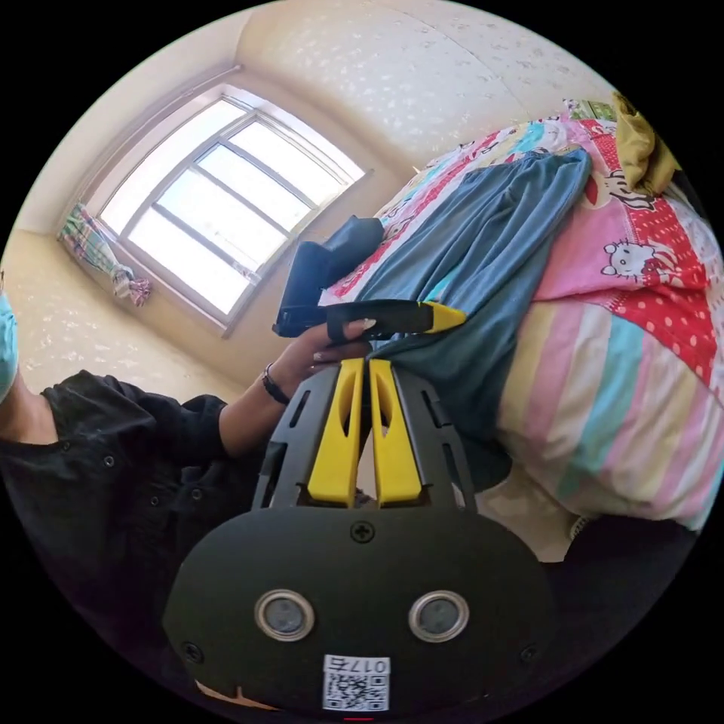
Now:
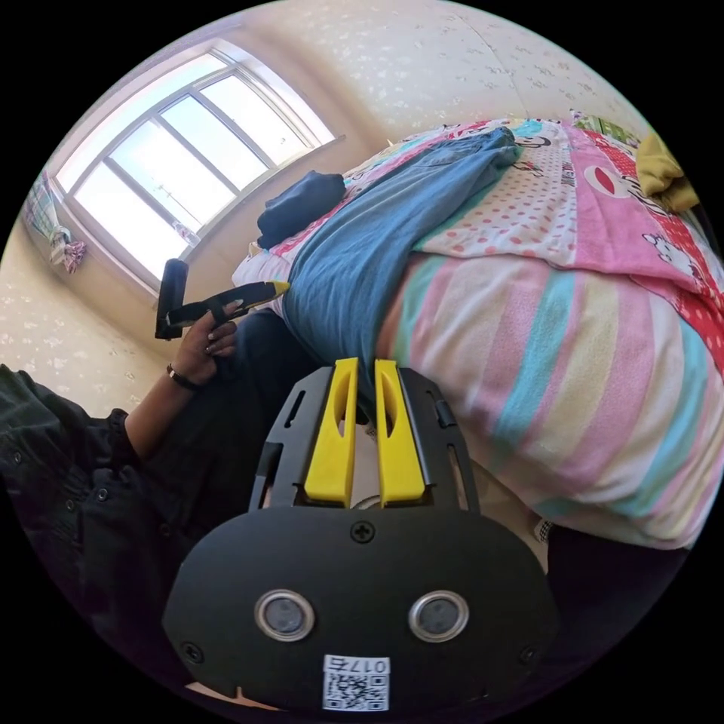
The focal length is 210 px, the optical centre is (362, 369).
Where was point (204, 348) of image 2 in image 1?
[294, 371]
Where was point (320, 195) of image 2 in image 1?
[365, 241]
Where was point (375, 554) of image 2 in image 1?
on the gripper
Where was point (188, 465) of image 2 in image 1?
hidden
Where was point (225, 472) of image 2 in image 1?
hidden
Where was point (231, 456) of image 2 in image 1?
hidden
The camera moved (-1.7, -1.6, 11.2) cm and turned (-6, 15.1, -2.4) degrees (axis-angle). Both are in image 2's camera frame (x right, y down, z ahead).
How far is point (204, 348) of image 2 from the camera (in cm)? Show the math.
Same point in image 1: (294, 371)
Lens distortion: too large to triangulate
Depth: about 24.4 cm
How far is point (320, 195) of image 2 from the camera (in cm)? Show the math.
Same point in image 1: (365, 241)
Lens distortion: too large to triangulate
Depth: about 51.1 cm
